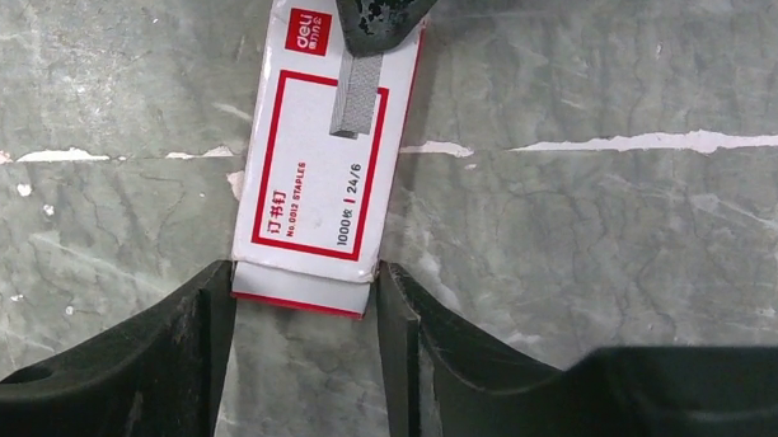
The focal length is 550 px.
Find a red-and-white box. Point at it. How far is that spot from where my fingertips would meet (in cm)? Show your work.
Where the fingertips would meet: at (305, 276), depth ≈ 14.9 cm
Red-and-white box: at (326, 139), depth ≈ 13.5 cm
Forward = object depth - fingertip depth = 13.5 - 14.9 = -1.4 cm
Right of the fingertips ≈ 0.6 cm
Down from the fingertips ≈ -3.5 cm
Straight-line distance = √(forward² + right² + down²) = √((-1.4)² + 0.6² + (-3.5)²) = 3.8 cm
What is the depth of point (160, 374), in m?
0.089
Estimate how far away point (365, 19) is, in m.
0.124
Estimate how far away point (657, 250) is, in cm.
15.2
